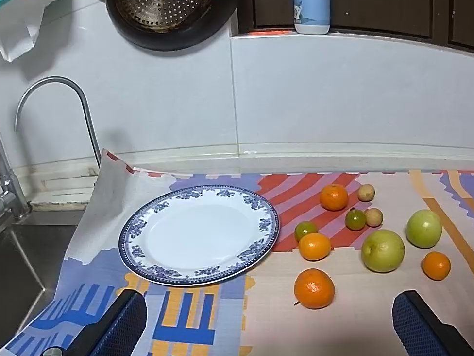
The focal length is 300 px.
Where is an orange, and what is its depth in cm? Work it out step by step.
Position in the image: (314, 288)
Endpoints: (314, 268), (314, 309)
Size in pixels = 309 - 268 = 41 px
Physical size ≈ 4.0 cm
Distance = focal length × physical size / size in pixels = 300 × 4.0 / 41 = 29.3 cm
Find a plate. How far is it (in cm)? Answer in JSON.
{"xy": [195, 236], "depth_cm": 39.7}
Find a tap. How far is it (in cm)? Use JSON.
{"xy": [12, 200], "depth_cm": 46.0}
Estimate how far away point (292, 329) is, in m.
0.271
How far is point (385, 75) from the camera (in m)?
0.439
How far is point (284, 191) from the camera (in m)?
0.492
